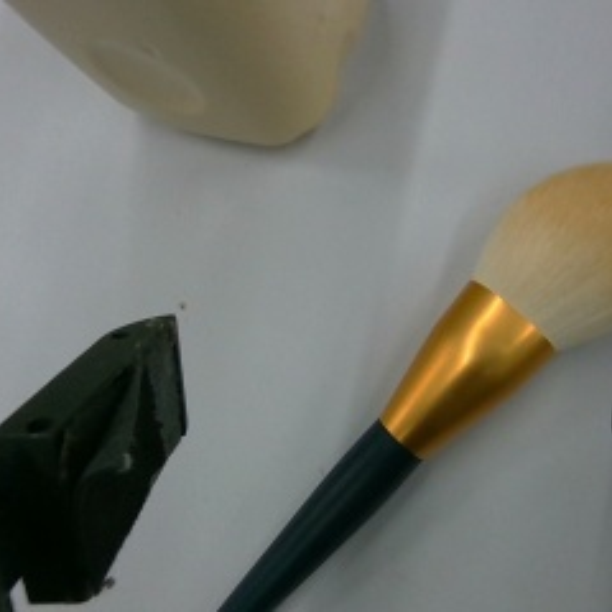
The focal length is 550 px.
If someone looks at this photo as it is, which side, left or right, should they search for the gold ferrule? Format: JSON
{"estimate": "right"}
If the gold ferrule were knocked straight sideways toward the closer of the photo's left and right edges, which edge would it head for, right or left? Format: JSON
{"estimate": "right"}
